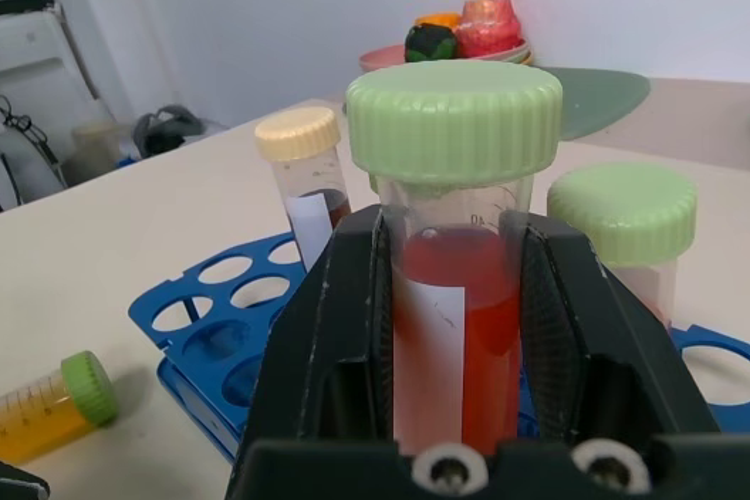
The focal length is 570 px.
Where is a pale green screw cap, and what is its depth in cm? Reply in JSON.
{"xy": [635, 209], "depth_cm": 11.8}
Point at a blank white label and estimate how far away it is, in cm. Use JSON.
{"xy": [429, 311], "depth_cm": 9.2}
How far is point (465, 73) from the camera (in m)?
0.089
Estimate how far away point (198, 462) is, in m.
0.227
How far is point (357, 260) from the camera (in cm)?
8.4
